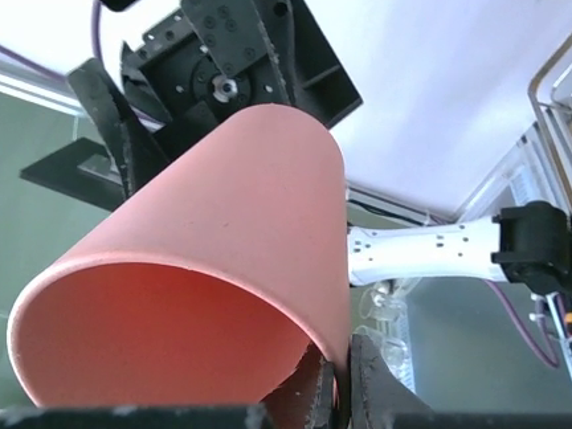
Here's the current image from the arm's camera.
Question: Am I right that the spot at pixel (x=407, y=28) is closer to the camera than the spot at pixel (x=429, y=301), or not? Answer in JSON.
Answer: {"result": true}

Question: What margin of depth does the spot at pixel (x=568, y=160) have over the spot at pixel (x=325, y=114)? (in inches) Answer in JSON.
Answer: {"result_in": 15.9}

Question: I want to know how far the spot at pixel (x=342, y=387) is from the camera. (in inches) Answer in JSON.
Answer: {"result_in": 3.5}

Question: I'd like to know how much farther the spot at pixel (x=478, y=261) is than the spot at pixel (x=179, y=400) from where the camera is. (in inches) Answer in JSON.
Answer: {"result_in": 15.3}

